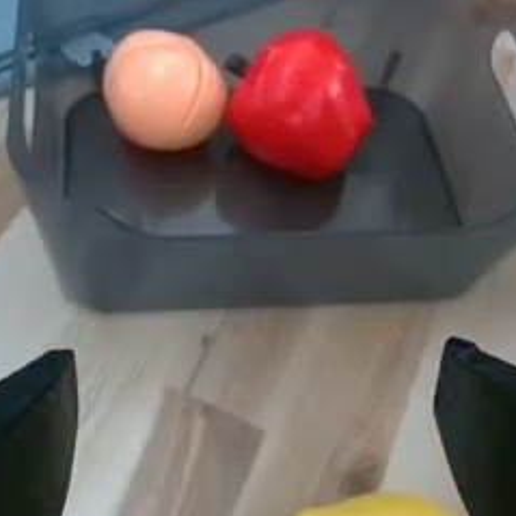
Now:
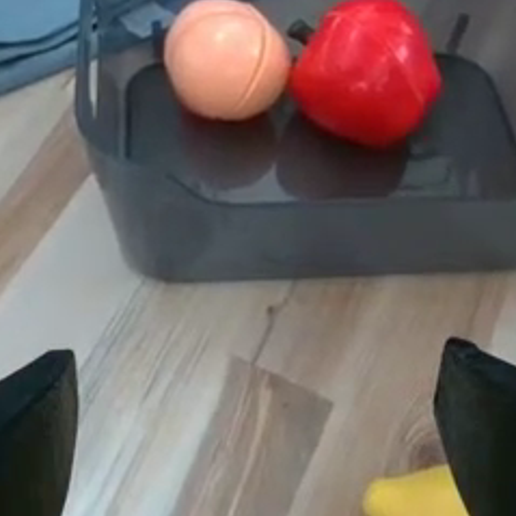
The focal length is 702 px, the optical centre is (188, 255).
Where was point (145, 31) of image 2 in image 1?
[85, 59]
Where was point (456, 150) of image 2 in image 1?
[388, 182]
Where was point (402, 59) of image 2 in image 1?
[335, 95]
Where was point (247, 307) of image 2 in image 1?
[182, 337]
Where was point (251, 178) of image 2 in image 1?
[189, 207]
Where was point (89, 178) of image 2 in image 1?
[23, 209]
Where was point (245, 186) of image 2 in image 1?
[183, 215]
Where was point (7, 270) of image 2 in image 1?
out of view
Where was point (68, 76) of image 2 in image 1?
[5, 103]
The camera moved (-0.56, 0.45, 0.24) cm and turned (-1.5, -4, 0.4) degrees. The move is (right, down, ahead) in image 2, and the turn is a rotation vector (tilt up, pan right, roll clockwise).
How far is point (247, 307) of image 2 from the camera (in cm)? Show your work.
Same point in image 1: (182, 337)
Lens distortion: small
Without the rotation = (182, 337) rotated by (1.5, 4, -0.4) degrees = (232, 318)
Parallax in x = 232 − 247 = -15 px
Pixels from centre = 232 − 188 = 44 px
Depth = (focal length × move right − pixels from centre × move ahead) / parallax = (702 × (-0.56) − 44 × 0.24) / (-15) = (-393.12 − 10.56) / (-15) = -403.68 / (-15) = 26.9 cm
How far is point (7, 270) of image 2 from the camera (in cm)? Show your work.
Same point in image 1: out of view, so can't triangulate
Estimated depth ≈ 27.7 cm
